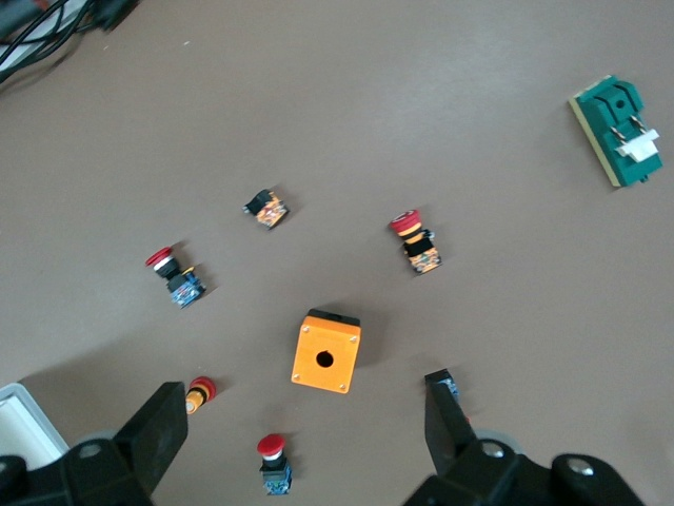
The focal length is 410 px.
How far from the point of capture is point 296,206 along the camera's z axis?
52.7 centimetres

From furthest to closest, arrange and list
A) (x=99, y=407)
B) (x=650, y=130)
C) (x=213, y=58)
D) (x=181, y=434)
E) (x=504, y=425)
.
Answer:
1. (x=99, y=407)
2. (x=504, y=425)
3. (x=213, y=58)
4. (x=650, y=130)
5. (x=181, y=434)

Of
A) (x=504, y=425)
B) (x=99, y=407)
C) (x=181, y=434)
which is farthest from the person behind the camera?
(x=99, y=407)

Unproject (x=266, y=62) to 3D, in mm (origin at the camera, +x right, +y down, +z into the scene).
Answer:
(-90, -239, 497)

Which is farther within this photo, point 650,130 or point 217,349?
point 217,349

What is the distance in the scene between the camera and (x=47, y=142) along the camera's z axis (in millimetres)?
539

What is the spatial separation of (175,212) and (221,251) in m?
0.08

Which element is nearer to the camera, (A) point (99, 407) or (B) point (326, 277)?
(B) point (326, 277)

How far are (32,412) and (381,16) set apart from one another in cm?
73.8

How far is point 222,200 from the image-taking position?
1.748 ft

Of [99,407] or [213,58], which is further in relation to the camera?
[99,407]

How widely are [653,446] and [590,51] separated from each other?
0.52 metres

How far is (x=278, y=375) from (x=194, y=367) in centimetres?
12.3

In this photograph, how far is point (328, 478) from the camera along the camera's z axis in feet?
1.96

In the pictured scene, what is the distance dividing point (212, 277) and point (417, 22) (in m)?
0.41

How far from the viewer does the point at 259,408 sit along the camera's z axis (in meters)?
0.58

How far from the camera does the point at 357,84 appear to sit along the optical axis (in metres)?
0.49

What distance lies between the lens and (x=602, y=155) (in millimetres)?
475

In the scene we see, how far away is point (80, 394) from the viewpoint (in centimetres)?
60.6

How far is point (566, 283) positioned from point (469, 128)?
0.760 feet

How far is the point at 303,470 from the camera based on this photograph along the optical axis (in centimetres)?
59.8

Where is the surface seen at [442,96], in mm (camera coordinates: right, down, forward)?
(123, -193, 488)

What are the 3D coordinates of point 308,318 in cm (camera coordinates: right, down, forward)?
(-4.0, 7.7, 51.4)
